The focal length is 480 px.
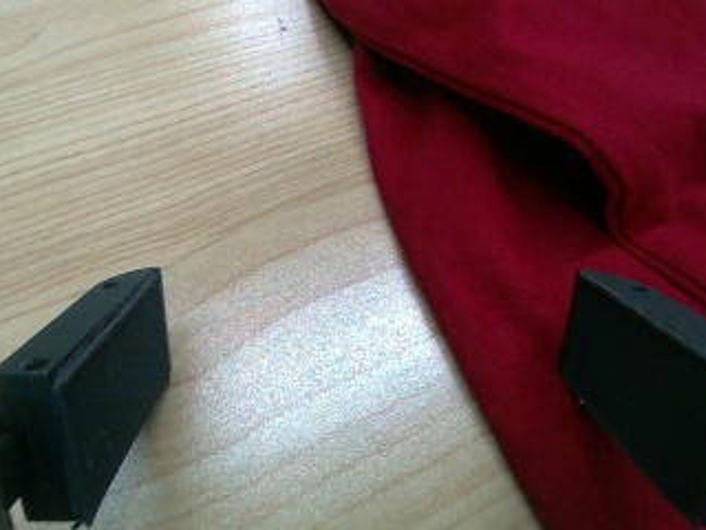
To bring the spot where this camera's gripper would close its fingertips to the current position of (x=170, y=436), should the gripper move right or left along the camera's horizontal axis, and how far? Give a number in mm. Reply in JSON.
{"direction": "left", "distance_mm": 39}

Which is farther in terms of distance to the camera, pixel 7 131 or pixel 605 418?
pixel 7 131

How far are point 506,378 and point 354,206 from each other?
0.06 metres

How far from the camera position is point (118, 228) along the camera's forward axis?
0.11 meters

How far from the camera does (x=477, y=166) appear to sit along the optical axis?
0.11 meters

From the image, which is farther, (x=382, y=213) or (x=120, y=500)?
(x=382, y=213)

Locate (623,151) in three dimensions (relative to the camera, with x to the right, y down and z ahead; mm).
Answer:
(54, -23, 100)

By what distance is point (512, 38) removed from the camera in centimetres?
11.8

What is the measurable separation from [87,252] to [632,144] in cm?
12.2

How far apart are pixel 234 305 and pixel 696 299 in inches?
3.67

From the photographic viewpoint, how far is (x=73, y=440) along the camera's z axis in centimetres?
5.9

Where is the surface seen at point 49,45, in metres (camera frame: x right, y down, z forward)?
(-0.095, -0.069, 0.143)

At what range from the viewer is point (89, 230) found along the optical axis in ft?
0.37

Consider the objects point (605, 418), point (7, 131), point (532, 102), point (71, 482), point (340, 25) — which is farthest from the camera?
point (340, 25)

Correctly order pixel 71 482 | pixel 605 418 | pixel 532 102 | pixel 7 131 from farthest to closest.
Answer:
pixel 7 131
pixel 532 102
pixel 605 418
pixel 71 482

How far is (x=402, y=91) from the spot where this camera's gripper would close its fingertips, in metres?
0.05

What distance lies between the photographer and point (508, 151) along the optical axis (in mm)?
115

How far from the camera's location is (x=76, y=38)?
0.476ft

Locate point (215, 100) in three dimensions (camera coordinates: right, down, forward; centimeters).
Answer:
(-4.0, -4.7, 13.5)

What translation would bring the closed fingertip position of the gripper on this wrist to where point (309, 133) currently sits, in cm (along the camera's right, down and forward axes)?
(-1.5, -3.8, 1.9)

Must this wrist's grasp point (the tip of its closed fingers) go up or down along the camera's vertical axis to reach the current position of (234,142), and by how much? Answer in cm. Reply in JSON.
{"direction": "up", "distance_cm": 3.5}

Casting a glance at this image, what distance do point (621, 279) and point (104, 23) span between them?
0.16m

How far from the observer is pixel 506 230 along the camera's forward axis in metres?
0.10

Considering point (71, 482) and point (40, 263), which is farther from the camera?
point (40, 263)

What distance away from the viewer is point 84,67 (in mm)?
139

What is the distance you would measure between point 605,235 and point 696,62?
0.07 m

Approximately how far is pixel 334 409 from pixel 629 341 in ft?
0.17
